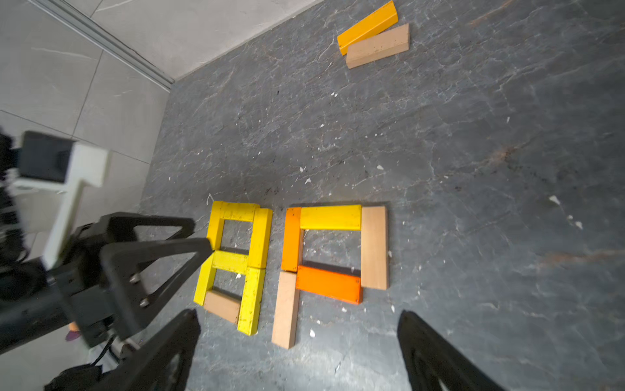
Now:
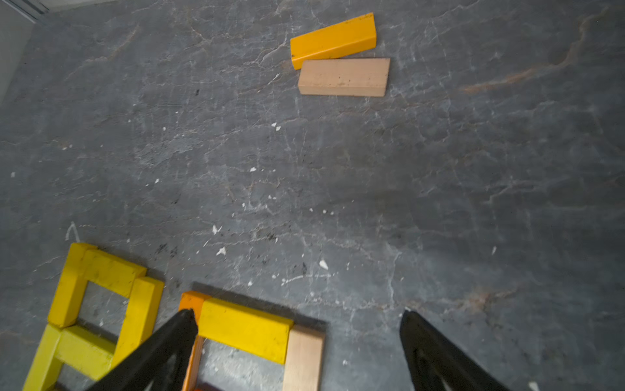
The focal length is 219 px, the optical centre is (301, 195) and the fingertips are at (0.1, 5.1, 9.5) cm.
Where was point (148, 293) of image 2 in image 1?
[265, 214]
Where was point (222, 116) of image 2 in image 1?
[297, 101]
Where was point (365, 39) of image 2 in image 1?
[389, 17]
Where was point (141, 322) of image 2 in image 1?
[262, 233]
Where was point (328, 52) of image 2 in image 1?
[364, 35]
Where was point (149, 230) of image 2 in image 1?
[258, 183]
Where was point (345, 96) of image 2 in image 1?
[380, 59]
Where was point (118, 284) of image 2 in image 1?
[245, 215]
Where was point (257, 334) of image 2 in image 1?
[339, 216]
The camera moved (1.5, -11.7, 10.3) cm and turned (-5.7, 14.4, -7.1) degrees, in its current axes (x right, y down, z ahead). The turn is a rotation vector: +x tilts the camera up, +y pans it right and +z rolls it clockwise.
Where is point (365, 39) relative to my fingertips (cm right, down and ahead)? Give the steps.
Match in image 1: (389, 17)
Lens distortion: small, but non-square pixels can throw off triangulation
Depth by eye ≈ 22.2 cm
Right of the camera ≈ 6.5 cm
Down from the camera ≈ -14.8 cm
From the fingertips = (right, down, depth) − fingertips = (6.5, -14.8, 22.2) − (0.1, 5.1, 9.5) = (6.4, -19.9, 12.7) cm
Between the fingers? no
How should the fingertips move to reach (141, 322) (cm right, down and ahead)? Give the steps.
Match in image 1: (262, 233)
Lens distortion: small
Without the rotation = (262, 233) rotated by (5.7, -14.4, 7.1) degrees = (199, 204)
Disparity in y = 204 − 322 = -118 px
Pixels from centre = 204 − 195 = 9 px
Depth = (focal length × move down − pixels from centre × move ahead) ÷ disparity = (219 × (-11.7) − 9 × 10.3) ÷ (-118) = (-2562.3 − 92.7) ÷ (-118) = -2655 ÷ (-118) = 22.5 cm
Right of the camera ≈ -16.5 cm
Down from the camera ≈ 12.2 cm
From the fingertips = (right, down, depth) − fingertips = (-16.5, 12.2, 22.5) − (0.1, 5.1, 9.5) = (-16.6, 7.1, 13.0) cm
Between the fingers? no
